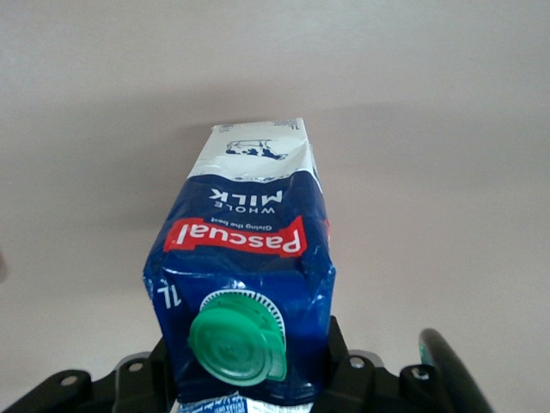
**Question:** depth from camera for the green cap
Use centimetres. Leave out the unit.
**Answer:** 10.8

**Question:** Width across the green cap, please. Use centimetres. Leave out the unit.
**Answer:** 3.2

